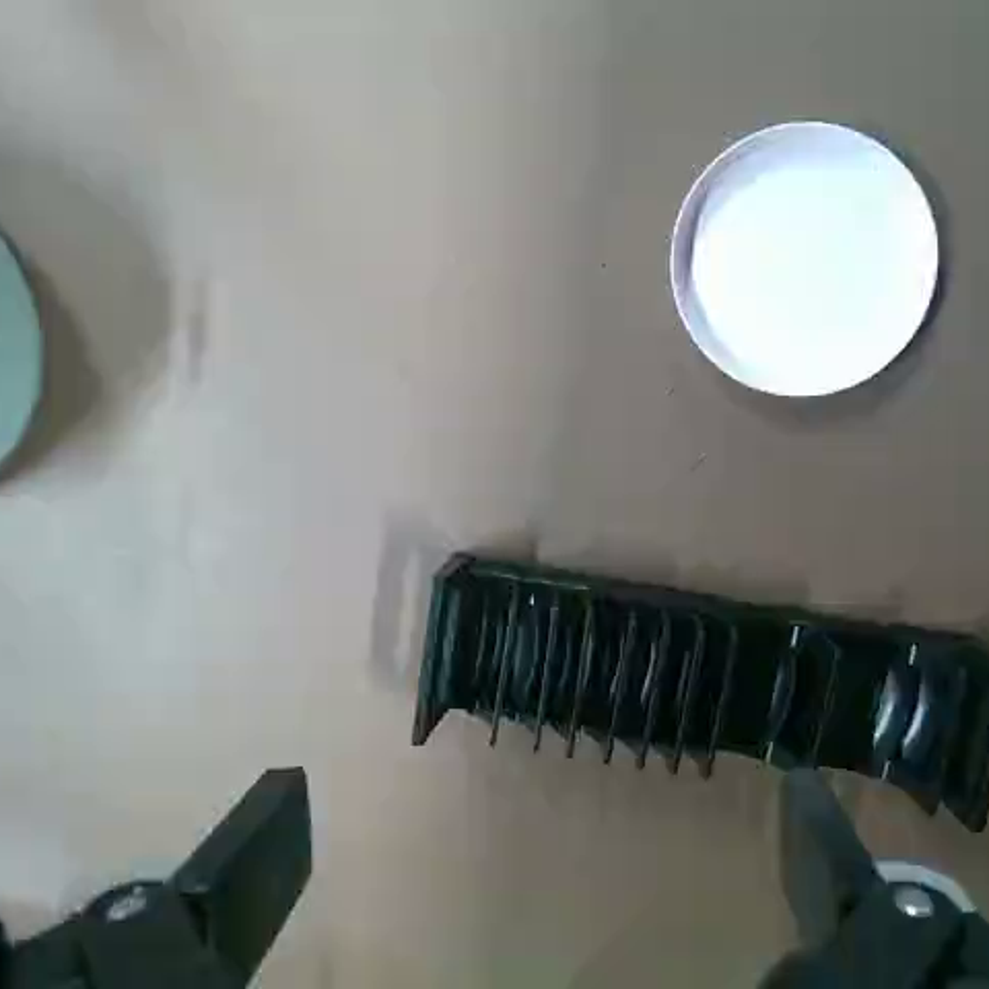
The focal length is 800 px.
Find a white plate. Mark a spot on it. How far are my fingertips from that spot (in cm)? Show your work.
Where the fingertips would meet: pixel (550, 777), depth ≈ 15.6 cm
White plate: pixel (804, 252), depth ≈ 56.3 cm
Ahead = object depth - fingertip depth = 56.3 - 15.6 = 40.7 cm
Right of the fingertips ≈ 15.7 cm
Down from the fingertips ≈ -22.9 cm
Straight-line distance = √(ahead² + right² + down²) = √(40.7² + 15.7² + (-22.9)²) = 49.3 cm
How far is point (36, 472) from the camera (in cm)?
59.3
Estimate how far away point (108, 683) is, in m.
0.615
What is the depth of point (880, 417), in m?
0.579
